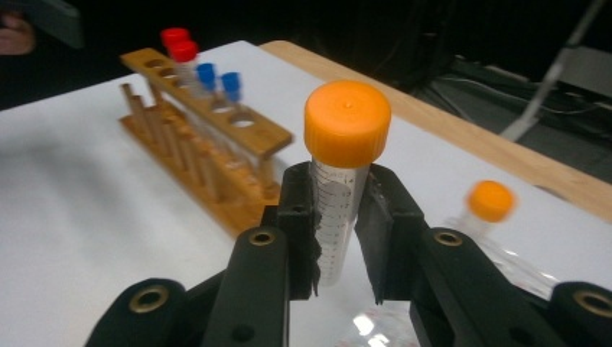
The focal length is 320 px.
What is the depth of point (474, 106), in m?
1.638
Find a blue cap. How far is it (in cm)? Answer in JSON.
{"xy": [230, 78], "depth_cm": 24.1}
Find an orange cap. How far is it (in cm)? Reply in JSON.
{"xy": [347, 119], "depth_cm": 6.0}
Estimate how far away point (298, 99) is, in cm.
45.6
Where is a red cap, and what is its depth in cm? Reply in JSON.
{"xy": [184, 49], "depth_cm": 25.5}
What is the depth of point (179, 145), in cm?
29.9
